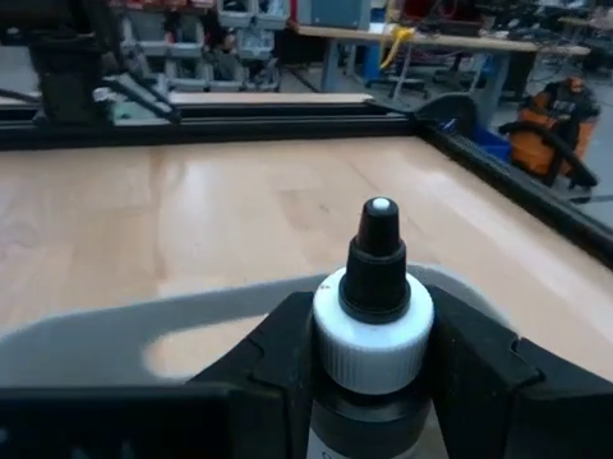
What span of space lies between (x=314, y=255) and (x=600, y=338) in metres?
0.175

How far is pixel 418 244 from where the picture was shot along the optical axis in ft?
0.963

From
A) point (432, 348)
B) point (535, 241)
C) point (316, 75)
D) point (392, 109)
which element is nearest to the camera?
point (432, 348)

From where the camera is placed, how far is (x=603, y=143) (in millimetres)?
3226

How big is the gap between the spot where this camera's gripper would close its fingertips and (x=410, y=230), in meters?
0.210

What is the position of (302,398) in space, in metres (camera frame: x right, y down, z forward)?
(-0.001, 0.033, 0.079)

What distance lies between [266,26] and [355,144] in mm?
1576

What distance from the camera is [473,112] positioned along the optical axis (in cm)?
50.3

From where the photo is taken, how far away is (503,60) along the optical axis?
2.618 meters

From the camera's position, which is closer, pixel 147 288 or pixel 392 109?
pixel 147 288

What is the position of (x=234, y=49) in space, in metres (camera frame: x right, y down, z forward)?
(-0.320, -0.809, 1.871)

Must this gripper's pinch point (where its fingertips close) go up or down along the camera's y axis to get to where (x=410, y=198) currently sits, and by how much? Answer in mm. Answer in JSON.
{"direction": "up", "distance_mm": 46}

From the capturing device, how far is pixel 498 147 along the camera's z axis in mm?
2408

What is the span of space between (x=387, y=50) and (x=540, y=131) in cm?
104.7

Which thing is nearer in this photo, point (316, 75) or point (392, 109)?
point (392, 109)

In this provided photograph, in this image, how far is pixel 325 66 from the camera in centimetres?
228.6

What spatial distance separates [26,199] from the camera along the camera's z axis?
305 millimetres

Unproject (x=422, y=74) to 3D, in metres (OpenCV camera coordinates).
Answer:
(1.147, -1.532, 4.028)

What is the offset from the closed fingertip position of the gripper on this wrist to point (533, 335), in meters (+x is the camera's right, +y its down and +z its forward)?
(0.110, 0.040, 0.114)

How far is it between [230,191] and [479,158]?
244 millimetres

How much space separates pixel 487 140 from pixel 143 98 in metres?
2.464

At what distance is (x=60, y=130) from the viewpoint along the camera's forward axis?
376mm

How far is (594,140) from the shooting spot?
327.5 cm

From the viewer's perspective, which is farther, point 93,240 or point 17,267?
point 93,240

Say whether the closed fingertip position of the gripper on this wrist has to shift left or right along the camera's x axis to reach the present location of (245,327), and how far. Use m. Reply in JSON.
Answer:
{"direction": "left", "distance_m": 0.046}

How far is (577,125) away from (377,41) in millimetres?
1280

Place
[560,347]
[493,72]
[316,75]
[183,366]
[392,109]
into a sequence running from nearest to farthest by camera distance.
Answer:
[183,366]
[560,347]
[392,109]
[493,72]
[316,75]
